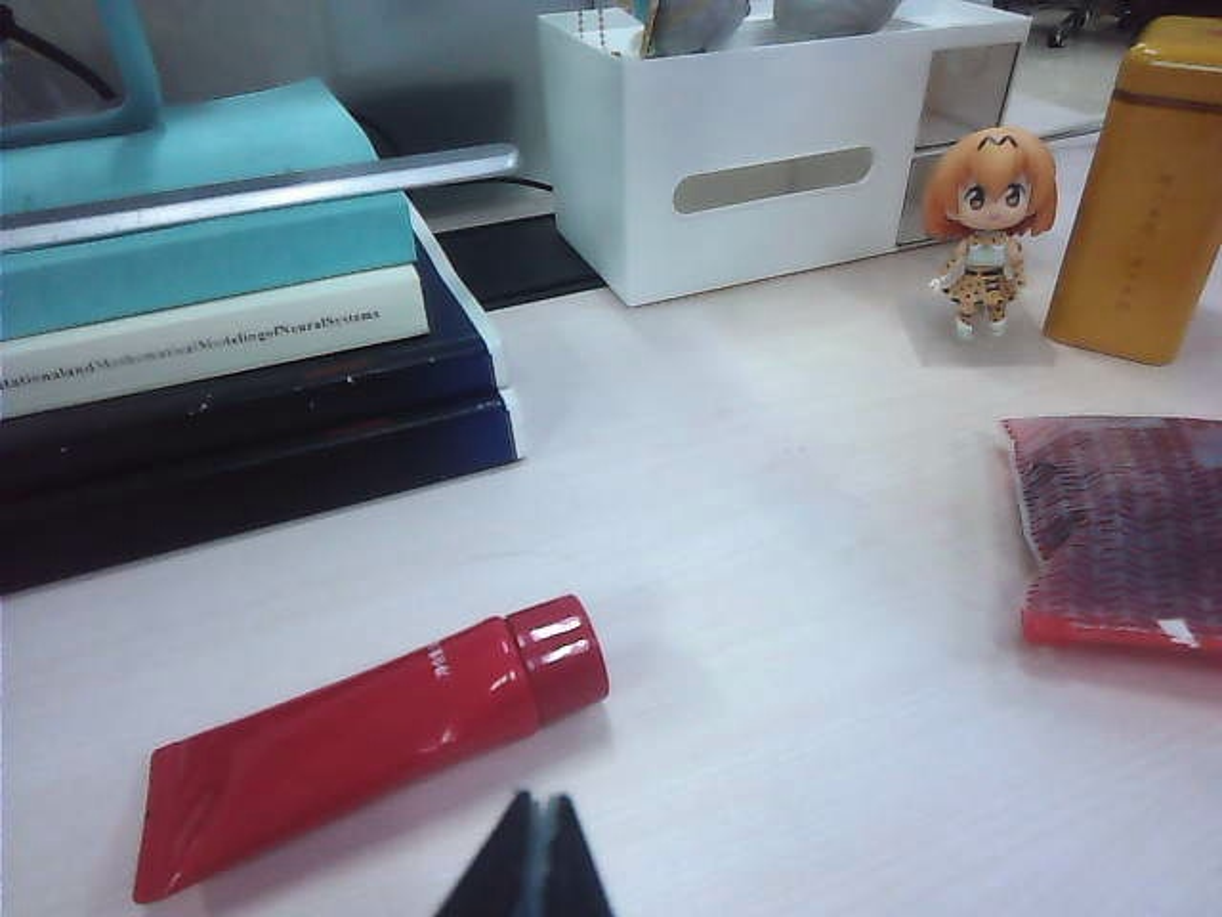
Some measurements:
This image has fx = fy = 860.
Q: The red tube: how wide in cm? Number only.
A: 3.1
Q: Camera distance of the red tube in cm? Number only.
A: 21.7
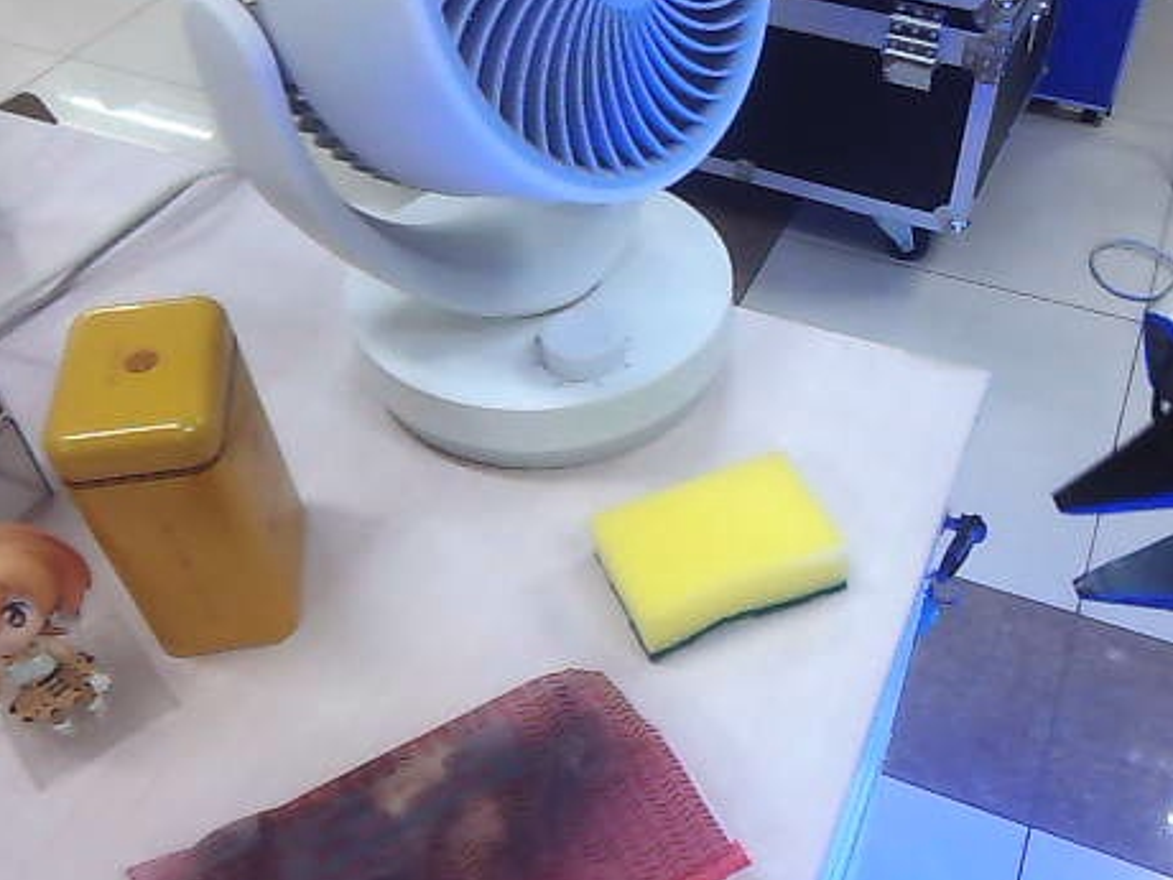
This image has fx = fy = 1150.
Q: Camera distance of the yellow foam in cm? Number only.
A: 52.4
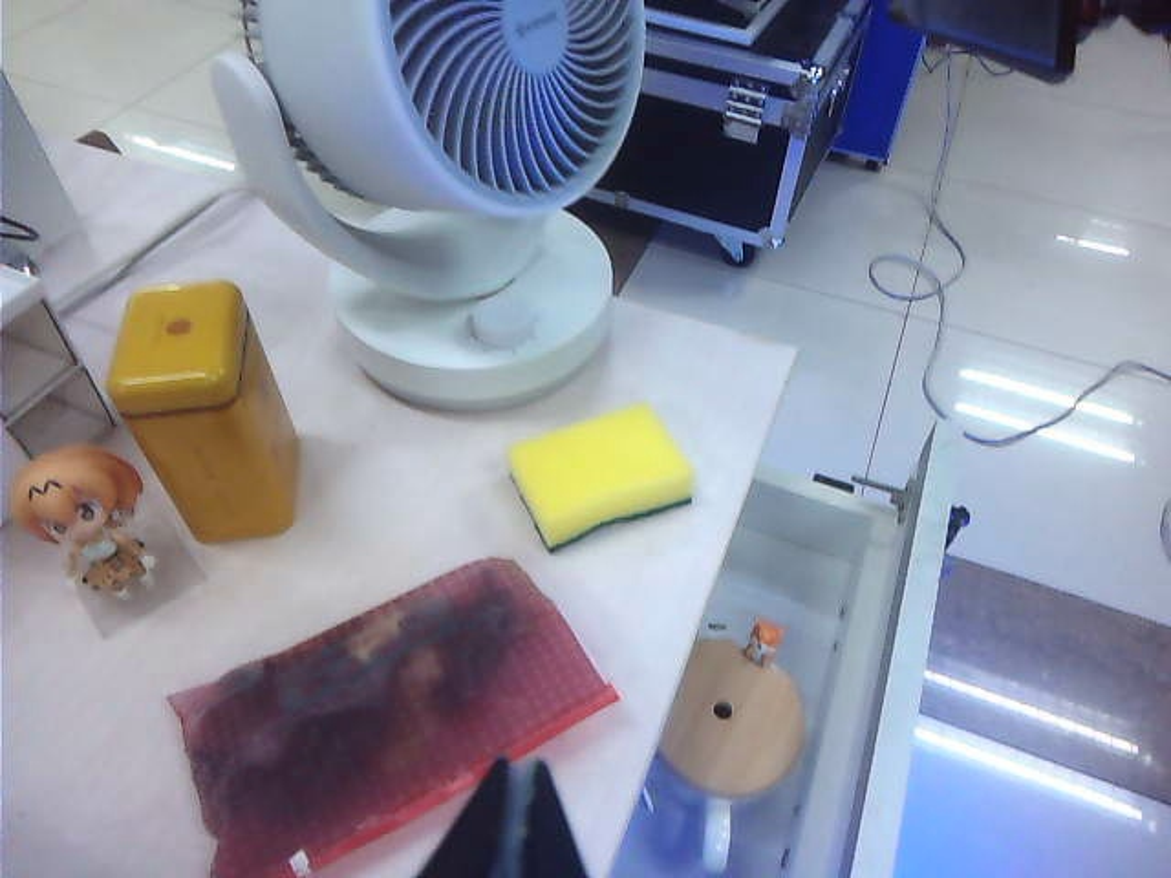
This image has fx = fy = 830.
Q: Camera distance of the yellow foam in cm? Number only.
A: 51.5
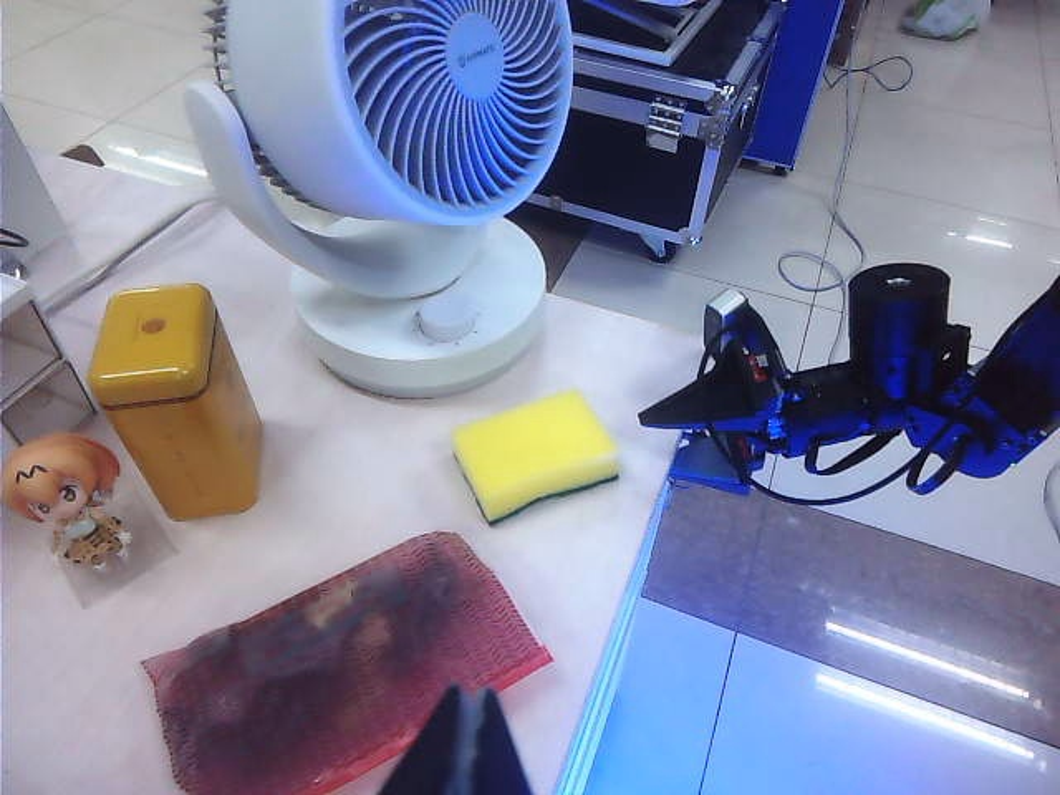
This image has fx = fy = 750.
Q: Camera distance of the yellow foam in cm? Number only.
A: 52.0
